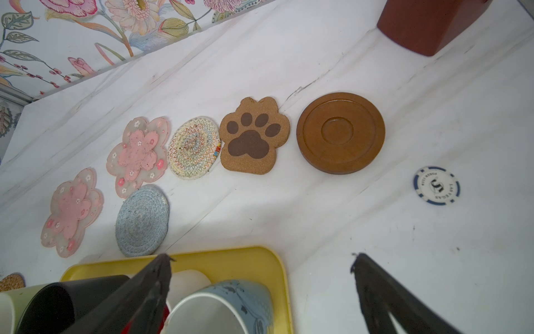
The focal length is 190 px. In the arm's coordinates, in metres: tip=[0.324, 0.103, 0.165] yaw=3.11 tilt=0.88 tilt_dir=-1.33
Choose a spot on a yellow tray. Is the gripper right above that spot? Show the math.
Yellow tray: at (254, 263)
Spot straight below the gripper: (296, 247)
Error right in the image ≈ -0.051 m
Error up in the image ≈ -0.019 m
Image right, in the arm's axes = (cos(yaw), sin(yaw)) = (cos(3.11), sin(3.11)) = (-1.000, 0.032)
Image up, in the arm's axes = (-sin(yaw), cos(yaw)) = (-0.032, -1.000)
Move = error right × image right + error up × image up = -0.051 × (-1.000, 0.032) + (-0.019) × (-0.032, -1.000) = (0.052, 0.017) m
Target = tip + move = (0.324, 0.103) + (0.052, 0.017) = (0.376, 0.120) m
Distance to move = √(0.052² + 0.017²) = 0.055 m
Lined up (within 0.02 m)? 0.055 ≥ 0.02, so no
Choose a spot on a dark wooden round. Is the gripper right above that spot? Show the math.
Dark wooden round: at (340, 127)
Spot straight below the gripper: (296, 247)
Error right in the image ≈ 0.072 m
Error up in the image ≈ 0.139 m
Image right, in the arm's axes = (cos(yaw), sin(yaw)) = (cos(3.11), sin(3.11)) = (-1.000, 0.032)
Image up, in the arm's axes = (-sin(yaw), cos(yaw)) = (-0.032, -1.000)
Move = error right × image right + error up × image up = 0.072 × (-1.000, 0.032) + 0.139 × (-0.032, -1.000) = (-0.076, -0.137) m
Target = tip + move = (0.324, 0.103) + (-0.076, -0.137) = (0.248, -0.034) m
Distance to move = √((-0.076)² + (-0.137)²) = 0.157 m
Lined up (within 0.02 m)? 0.157 ≥ 0.02, so no
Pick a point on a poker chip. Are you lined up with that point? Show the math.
Poker chip: at (436, 184)
Spot straight below the gripper: (296, 247)
Error right in the image ≈ 0.159 m
Error up in the image ≈ 0.060 m
Image right, in the arm's axes = (cos(yaw), sin(yaw)) = (cos(3.11), sin(3.11)) = (-1.000, 0.032)
Image up, in the arm's axes = (-sin(yaw), cos(yaw)) = (-0.032, -1.000)
Move = error right × image right + error up × image up = 0.159 × (-1.000, 0.032) + 0.060 × (-0.032, -1.000) = (-0.161, -0.055) m
Target = tip + move = (0.324, 0.103) + (-0.161, -0.055) = (0.163, 0.048) m
Distance to move = √((-0.161)² + (-0.055)²) = 0.170 m
Lined up (within 0.02 m)? 0.170 ≥ 0.02, so no
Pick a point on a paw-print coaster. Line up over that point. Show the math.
Paw-print coaster: at (254, 129)
Spot straight below the gripper: (296, 247)
Error right in the image ≈ -0.051 m
Error up in the image ≈ 0.158 m
Image right, in the arm's axes = (cos(yaw), sin(yaw)) = (cos(3.11), sin(3.11)) = (-1.000, 0.032)
Image up, in the arm's axes = (-sin(yaw), cos(yaw)) = (-0.032, -1.000)
Move = error right × image right + error up × image up = -0.051 × (-1.000, 0.032) + 0.158 × (-0.032, -1.000) = (0.046, -0.160) m
Target = tip + move = (0.324, 0.103) + (0.046, -0.160) = (0.370, -0.057) m
Distance to move = √(0.046² + (-0.160)²) = 0.166 m
Lined up already (within 0.02 m)? 0.166 ≥ 0.02, so no
